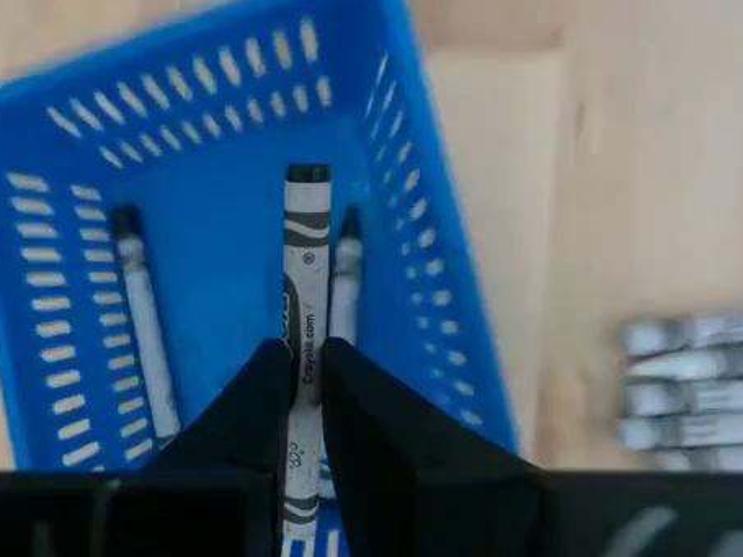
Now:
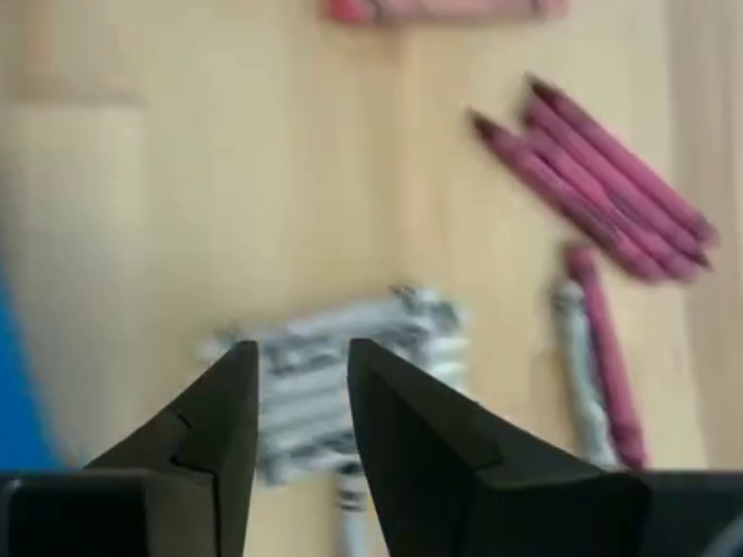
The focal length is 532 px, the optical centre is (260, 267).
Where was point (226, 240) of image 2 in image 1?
[662, 208]
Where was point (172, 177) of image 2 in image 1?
[596, 131]
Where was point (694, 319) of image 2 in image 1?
out of view
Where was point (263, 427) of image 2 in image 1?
[709, 438]
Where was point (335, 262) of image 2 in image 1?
out of view
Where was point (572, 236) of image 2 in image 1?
out of view
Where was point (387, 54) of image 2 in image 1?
out of view
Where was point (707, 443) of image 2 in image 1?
out of view
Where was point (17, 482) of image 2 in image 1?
on the gripper
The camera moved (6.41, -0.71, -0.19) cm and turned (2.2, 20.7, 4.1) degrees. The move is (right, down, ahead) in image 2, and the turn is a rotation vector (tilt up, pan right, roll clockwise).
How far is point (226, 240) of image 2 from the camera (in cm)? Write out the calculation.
Same point in image 1: (662, 208)
Lens distortion: small
Without the rotation = (662, 208) rotated by (-2.2, -20.7, -4.1) degrees = (412, 219)
Parallax in x = 412 - 226 = 186 px
Pixels from centre = 412 - 260 = 152 px
Depth = (focal length * move right - pixels from centre * move ahead) / parallax = (532 * 6.41 - 152 * (-0.19)) / 186 = (3410.12 - (-28.88)) / 186 = 3439 / 186 = 18.5 cm
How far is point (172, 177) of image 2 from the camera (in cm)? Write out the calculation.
Same point in image 1: (596, 131)
Lens distortion: small
Without the rotation = (596, 131) rotated by (-2.2, -20.7, -4.1) degrees = (359, 155)
Parallax in x = 359 - 172 = 187 px
Pixels from centre = 359 - 260 = 99 px
Depth = (focal length * move right - pixels from centre * move ahead) / parallax = (532 * 6.41 - 99 * (-0.19)) / 187 = (3410.12 - (-18.81)) / 187 = 3428.93 / 187 = 18.3 cm
